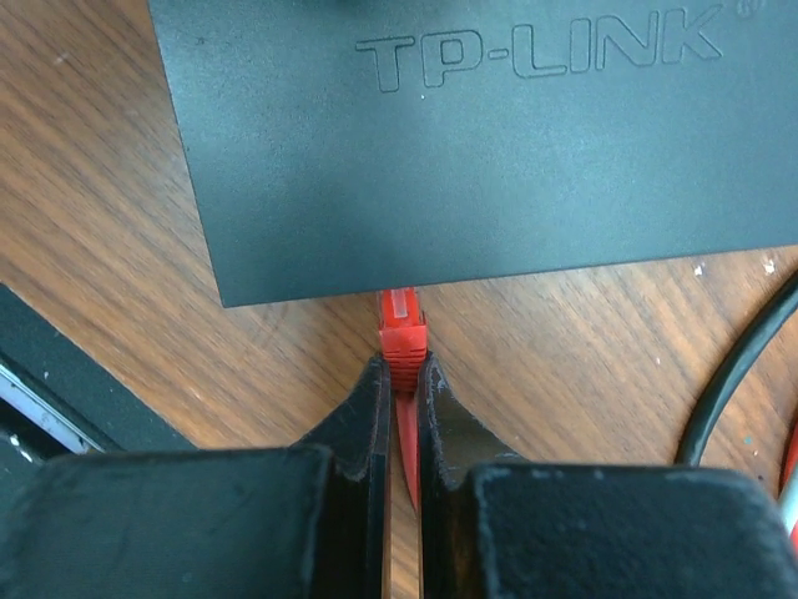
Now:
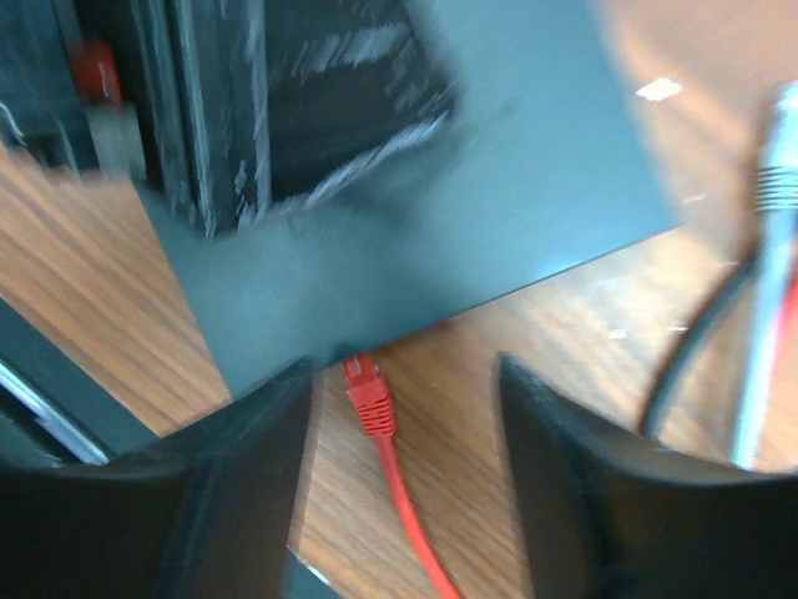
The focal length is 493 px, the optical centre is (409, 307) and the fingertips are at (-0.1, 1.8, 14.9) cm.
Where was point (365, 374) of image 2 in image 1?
[410, 318]
